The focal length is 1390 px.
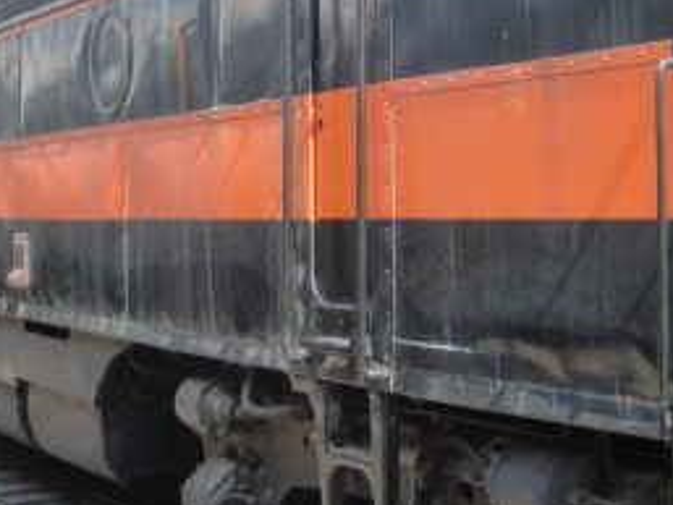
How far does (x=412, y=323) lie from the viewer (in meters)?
4.67

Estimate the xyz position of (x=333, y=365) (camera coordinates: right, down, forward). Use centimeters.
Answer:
(-1, 40, 511)

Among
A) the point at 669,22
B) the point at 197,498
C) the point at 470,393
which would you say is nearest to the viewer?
the point at 669,22

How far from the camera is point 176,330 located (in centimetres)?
644

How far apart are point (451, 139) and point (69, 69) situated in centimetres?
395

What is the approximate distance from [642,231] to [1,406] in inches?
271

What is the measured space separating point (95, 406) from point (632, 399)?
15.0ft

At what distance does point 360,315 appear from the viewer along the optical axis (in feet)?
16.2

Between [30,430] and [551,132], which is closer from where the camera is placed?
[551,132]

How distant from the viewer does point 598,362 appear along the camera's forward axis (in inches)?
151

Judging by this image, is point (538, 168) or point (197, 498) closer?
point (538, 168)

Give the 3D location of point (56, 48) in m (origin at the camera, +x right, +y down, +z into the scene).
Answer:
(-1.64, -1.20, 8.10)

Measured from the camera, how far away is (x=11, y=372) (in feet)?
30.0

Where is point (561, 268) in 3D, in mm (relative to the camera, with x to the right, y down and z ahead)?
(647, 45, 3979)

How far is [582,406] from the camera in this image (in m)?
3.88

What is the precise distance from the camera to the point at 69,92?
7850 mm

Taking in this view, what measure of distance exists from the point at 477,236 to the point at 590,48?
0.76 metres

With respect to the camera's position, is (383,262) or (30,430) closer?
(383,262)

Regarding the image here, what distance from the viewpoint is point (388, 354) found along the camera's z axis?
15.7 feet

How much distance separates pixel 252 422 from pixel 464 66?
2481mm

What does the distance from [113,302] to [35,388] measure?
202 cm

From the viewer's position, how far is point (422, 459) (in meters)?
4.90

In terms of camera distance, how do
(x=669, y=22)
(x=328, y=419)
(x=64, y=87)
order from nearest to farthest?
(x=669, y=22), (x=328, y=419), (x=64, y=87)
